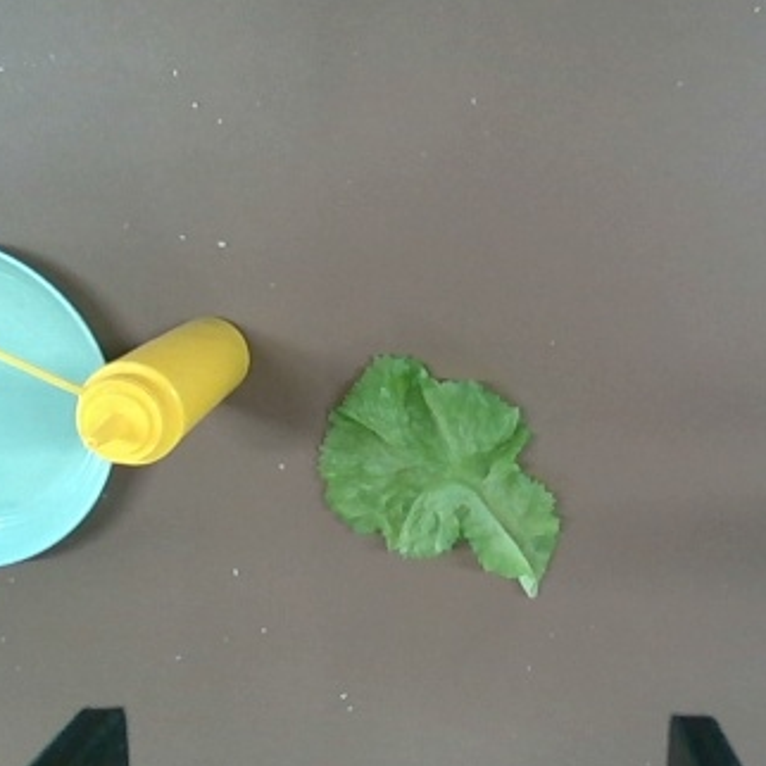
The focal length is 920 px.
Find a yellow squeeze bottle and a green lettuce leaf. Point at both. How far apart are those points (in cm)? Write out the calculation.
Yellow squeeze bottle: at (141, 403), depth ~ 39.5 cm
Green lettuce leaf: at (422, 469), depth ~ 54.8 cm
Difference across the image ~ 12.0 cm
Depth difference = 54.8 - 39.5 = 15.3 cm
Total distance = sqrt(difference across the image**2 + depth difference**2) = sqrt(12.0**2 + 15.3**2) = 19.4 cm
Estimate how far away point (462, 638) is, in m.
0.583
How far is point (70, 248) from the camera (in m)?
0.529
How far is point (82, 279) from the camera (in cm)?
53.3
